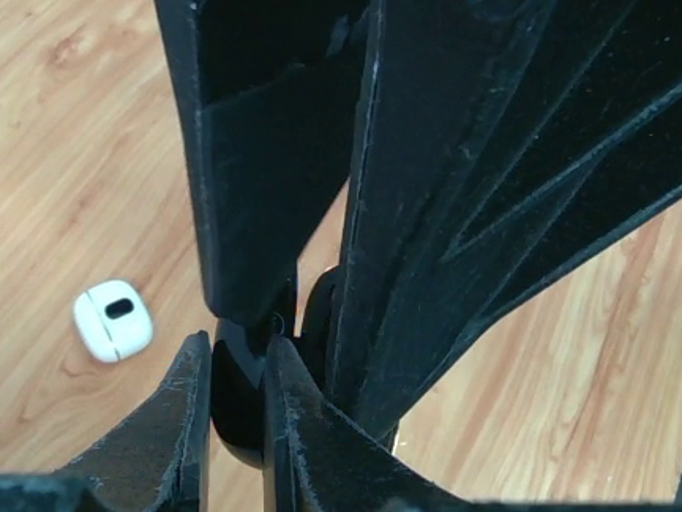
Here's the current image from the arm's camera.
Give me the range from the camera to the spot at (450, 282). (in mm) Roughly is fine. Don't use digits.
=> Ninety-eight millimetres
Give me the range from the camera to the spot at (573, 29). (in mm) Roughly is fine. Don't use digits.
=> Eighty-three millimetres
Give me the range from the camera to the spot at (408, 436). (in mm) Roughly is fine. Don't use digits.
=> Four hundred forty-one millimetres
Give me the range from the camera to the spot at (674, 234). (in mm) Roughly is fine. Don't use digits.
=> Five hundred fifty-nine millimetres
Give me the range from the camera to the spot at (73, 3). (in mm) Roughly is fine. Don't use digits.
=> Five hundred ninety-five millimetres
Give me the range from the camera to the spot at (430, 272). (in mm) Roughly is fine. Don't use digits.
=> Ninety-two millimetres
